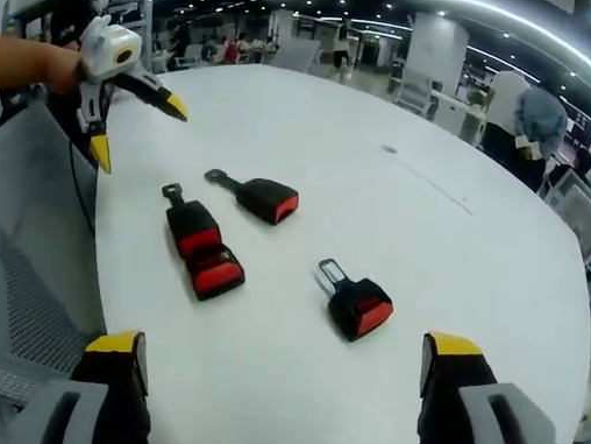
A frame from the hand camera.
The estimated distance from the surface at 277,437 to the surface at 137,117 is 874mm.
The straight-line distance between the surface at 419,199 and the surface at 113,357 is 506mm.
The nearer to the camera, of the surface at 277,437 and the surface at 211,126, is the surface at 277,437.
